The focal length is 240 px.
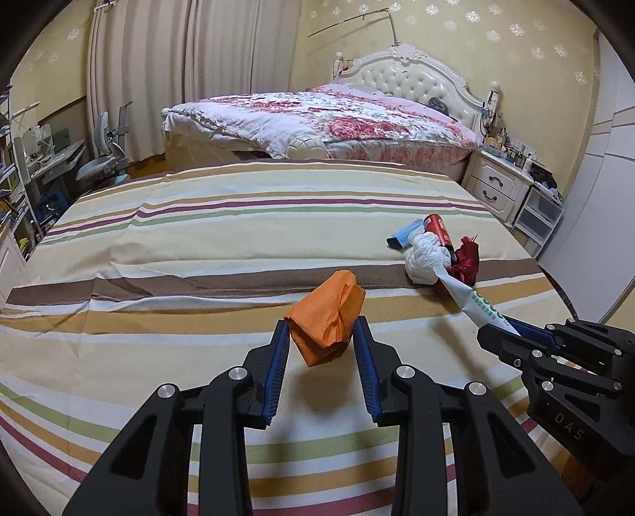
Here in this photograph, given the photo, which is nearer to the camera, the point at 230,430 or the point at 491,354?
the point at 230,430

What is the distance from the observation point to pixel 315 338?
0.11 meters

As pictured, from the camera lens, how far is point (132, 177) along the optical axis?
5.893ft

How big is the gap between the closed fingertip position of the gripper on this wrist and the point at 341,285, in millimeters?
27

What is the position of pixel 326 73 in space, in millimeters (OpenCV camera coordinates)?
(64, -2419, 2346)

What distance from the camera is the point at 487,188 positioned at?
57.04 inches

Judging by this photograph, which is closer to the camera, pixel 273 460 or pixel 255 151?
pixel 273 460

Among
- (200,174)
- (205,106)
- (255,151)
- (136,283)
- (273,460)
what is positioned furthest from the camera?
(205,106)

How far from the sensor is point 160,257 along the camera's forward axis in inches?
7.75

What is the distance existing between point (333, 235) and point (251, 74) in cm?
299.8

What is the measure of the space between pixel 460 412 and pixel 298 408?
9.5cm

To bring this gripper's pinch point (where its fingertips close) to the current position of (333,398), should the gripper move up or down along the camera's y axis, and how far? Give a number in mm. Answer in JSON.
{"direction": "down", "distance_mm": 45}

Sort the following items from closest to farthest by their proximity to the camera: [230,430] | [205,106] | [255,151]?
[230,430] → [255,151] → [205,106]

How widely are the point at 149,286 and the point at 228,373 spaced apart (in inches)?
5.88

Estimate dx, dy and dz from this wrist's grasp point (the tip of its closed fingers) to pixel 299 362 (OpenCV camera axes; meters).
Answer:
(-0.014, 0.027, 0.017)

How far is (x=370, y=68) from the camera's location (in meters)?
1.92

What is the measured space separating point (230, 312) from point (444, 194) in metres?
0.37

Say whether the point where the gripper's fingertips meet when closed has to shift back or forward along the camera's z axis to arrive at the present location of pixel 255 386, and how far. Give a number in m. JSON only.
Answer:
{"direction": "back", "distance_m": 0.056}

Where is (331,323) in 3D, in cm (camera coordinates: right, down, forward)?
(0.5, 2.7, 11.4)

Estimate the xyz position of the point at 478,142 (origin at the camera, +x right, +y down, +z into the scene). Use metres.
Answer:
(1.136, -0.894, 1.316)

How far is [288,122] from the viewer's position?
570mm

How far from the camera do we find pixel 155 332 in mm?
144

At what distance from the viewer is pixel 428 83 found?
1.61 m

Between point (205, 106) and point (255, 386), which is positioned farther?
point (205, 106)

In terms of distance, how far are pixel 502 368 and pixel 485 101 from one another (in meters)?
2.26

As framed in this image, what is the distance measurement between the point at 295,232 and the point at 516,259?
29.5 centimetres

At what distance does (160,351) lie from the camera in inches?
5.28
